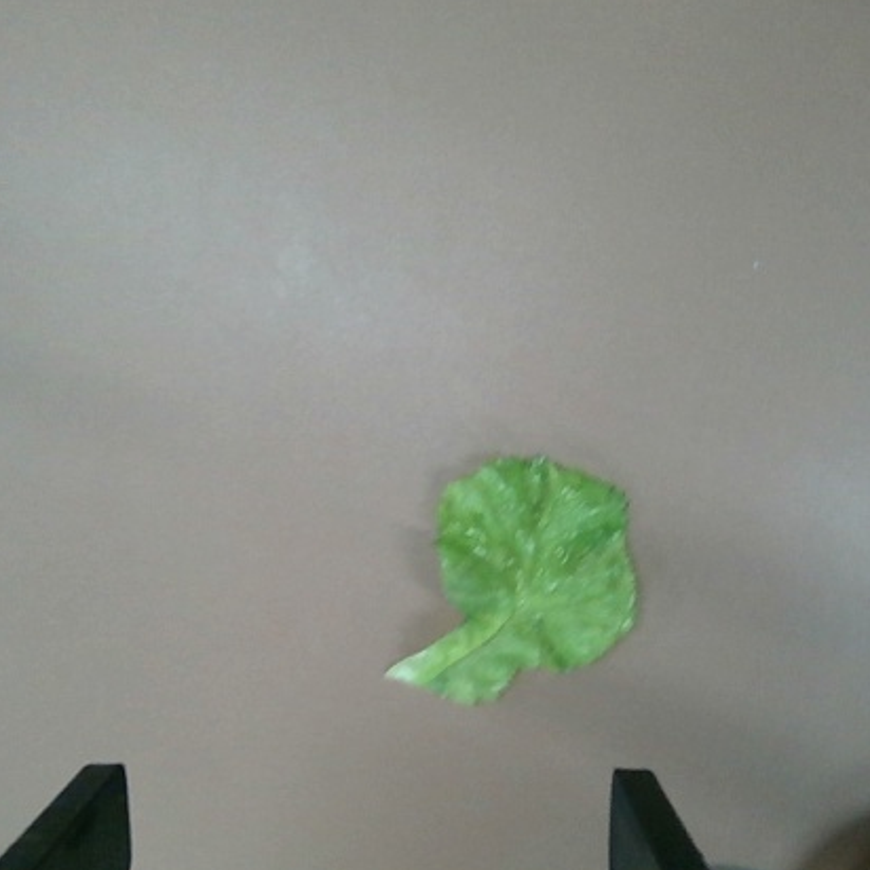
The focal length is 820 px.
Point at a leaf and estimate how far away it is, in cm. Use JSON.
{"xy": [537, 571], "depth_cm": 47.4}
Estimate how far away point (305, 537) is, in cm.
49.8
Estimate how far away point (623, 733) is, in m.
0.487
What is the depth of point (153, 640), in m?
0.518
